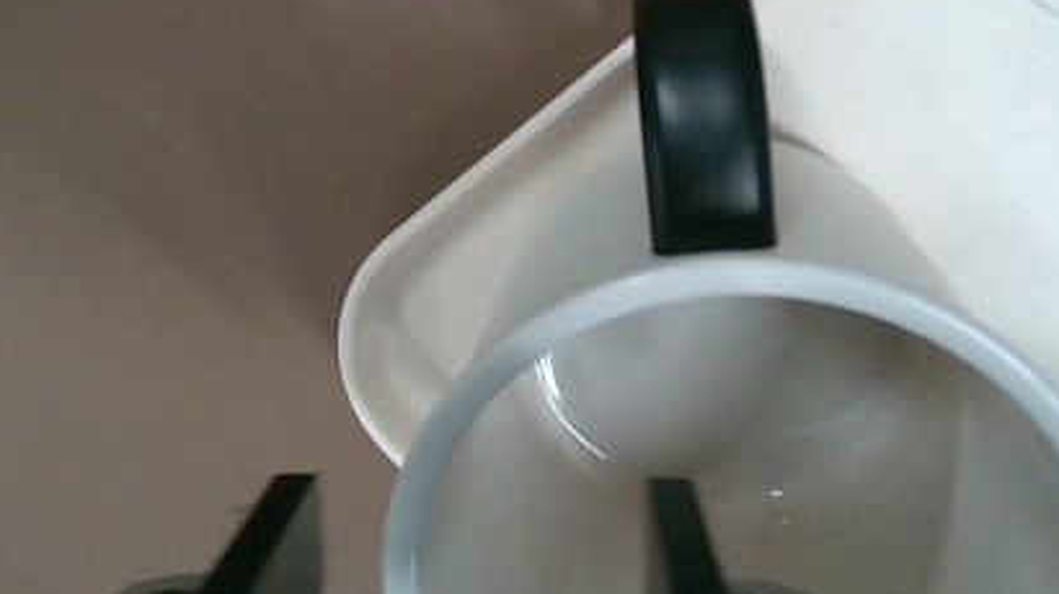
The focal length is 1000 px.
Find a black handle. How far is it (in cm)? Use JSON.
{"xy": [703, 96], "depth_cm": 12.0}
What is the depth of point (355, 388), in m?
0.210
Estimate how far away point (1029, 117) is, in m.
0.190
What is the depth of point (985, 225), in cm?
19.7
